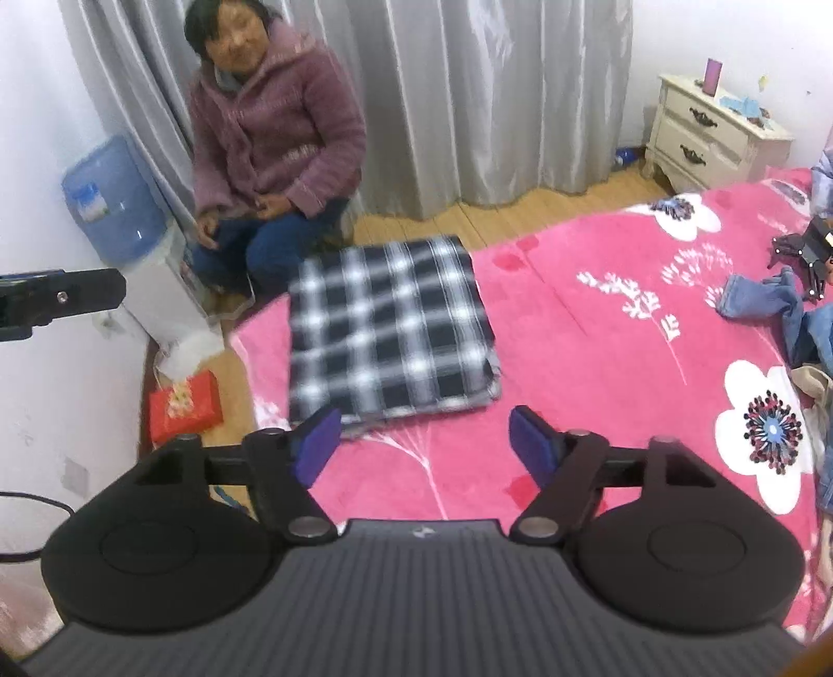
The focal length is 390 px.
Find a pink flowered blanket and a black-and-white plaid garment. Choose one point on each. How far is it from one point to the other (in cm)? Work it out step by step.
Pink flowered blanket: at (614, 341), depth ~ 51.5 cm
Black-and-white plaid garment: at (391, 332), depth ~ 46.1 cm
Difference across the image ~ 31.3 cm
Depth difference = 51.5 - 46.1 = 5.4 cm
Distance = sqrt(difference across the image**2 + depth difference**2) = sqrt(31.3**2 + 5.4**2) = 31.8 cm
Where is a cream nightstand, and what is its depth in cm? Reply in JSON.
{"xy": [704, 147], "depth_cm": 112.5}
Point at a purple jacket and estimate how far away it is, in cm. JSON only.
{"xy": [290, 135], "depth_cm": 82.9}
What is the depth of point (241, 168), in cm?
87.0
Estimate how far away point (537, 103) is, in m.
1.253
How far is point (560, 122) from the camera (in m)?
1.302
